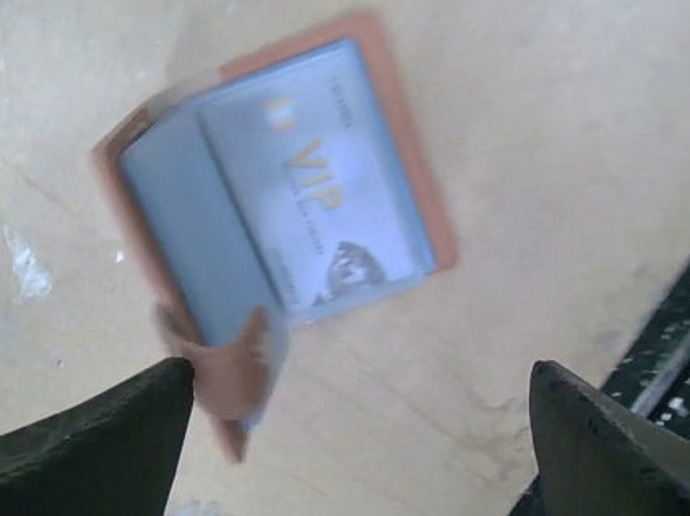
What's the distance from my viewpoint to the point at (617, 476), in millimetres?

around 94mm

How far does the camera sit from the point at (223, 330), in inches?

around 10.2in

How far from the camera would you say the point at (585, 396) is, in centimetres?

around 11.7cm

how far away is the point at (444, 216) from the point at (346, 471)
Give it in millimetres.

around 132mm

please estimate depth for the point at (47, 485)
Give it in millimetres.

around 87mm

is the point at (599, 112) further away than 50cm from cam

no

